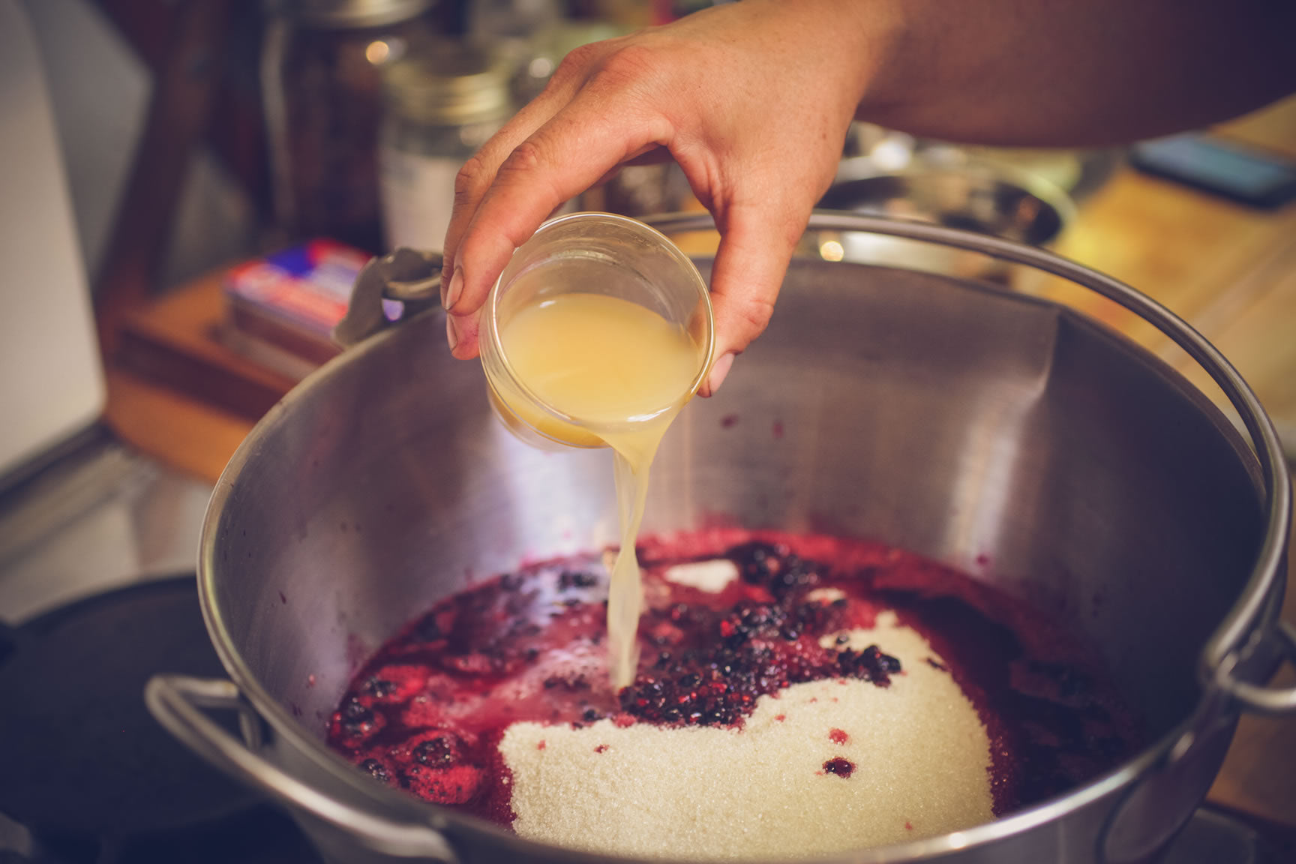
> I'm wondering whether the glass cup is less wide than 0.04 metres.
no
